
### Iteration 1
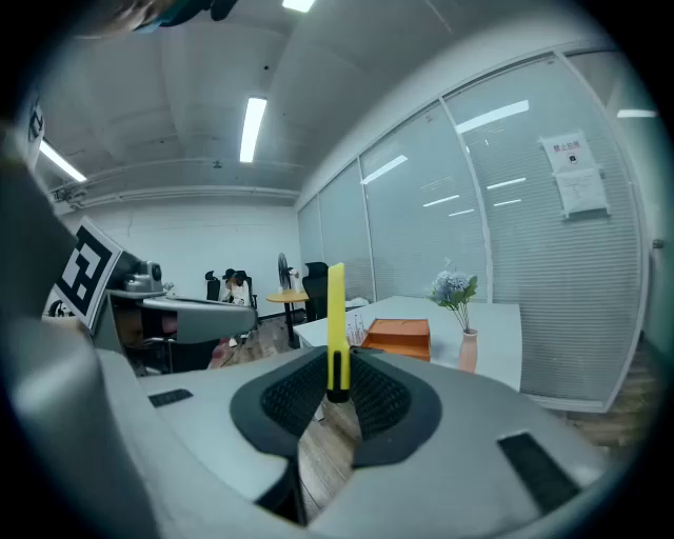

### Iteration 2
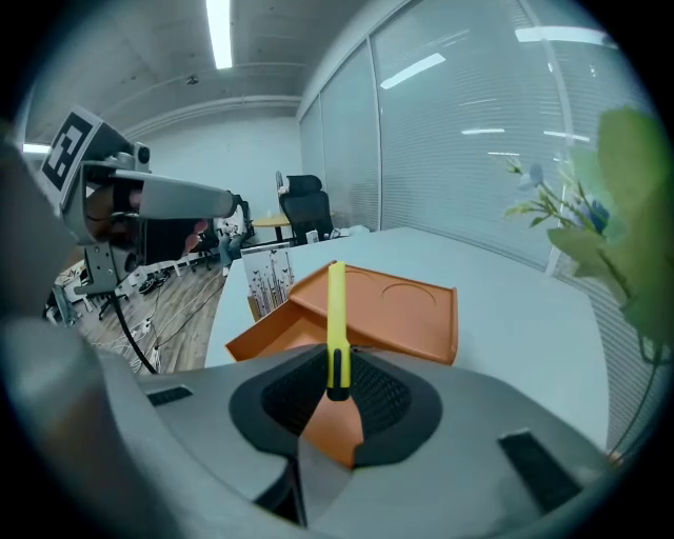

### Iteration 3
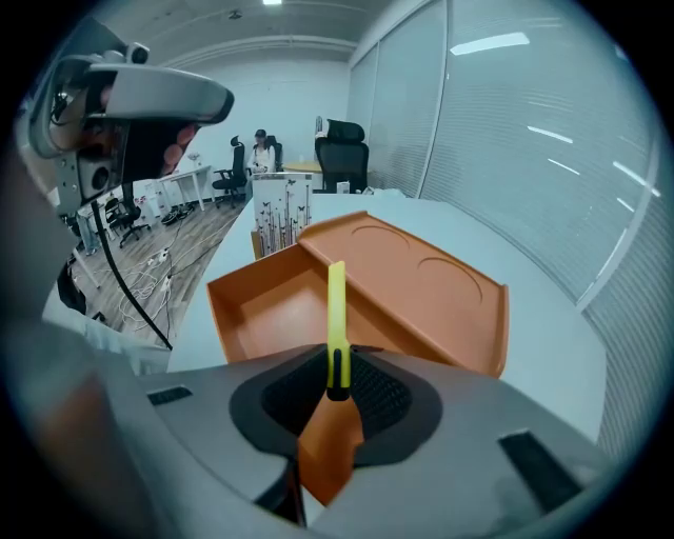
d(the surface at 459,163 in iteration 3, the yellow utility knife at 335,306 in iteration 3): 106 centimeters
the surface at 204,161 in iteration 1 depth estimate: 182 centimeters
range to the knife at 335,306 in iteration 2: 12 centimeters
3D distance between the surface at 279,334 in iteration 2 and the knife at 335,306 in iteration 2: 18 centimeters
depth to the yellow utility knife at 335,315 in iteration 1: 12 centimeters
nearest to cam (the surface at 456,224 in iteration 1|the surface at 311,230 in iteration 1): the surface at 456,224 in iteration 1
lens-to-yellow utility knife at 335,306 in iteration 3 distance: 12 centimeters
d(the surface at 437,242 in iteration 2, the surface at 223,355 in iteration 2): 87 centimeters
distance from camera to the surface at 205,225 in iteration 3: 200 centimeters
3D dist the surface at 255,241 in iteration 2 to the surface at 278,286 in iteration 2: 328 centimeters
